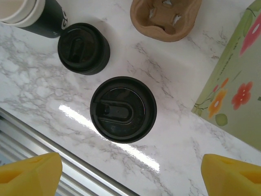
For the jaws to reach the paper bag at [240, 82], they need to travel 11.5 centimeters right, 1.8 centimeters up and 9.2 centimeters forward.
The in-plane displacement between the gripper axis and the cup carrier at [165, 18] amounts to 6.1 centimeters right and 8.4 centimeters up.
Relative to my fingers, the takeout coffee at [123, 109] is on my left.
For the fingertips to be even with the takeout coffee at [123, 109], the arm must advance 10.3 centimeters.
The fingertips would come level with the cup carrier at [165, 18] after a forward move of 26.0 centimeters.
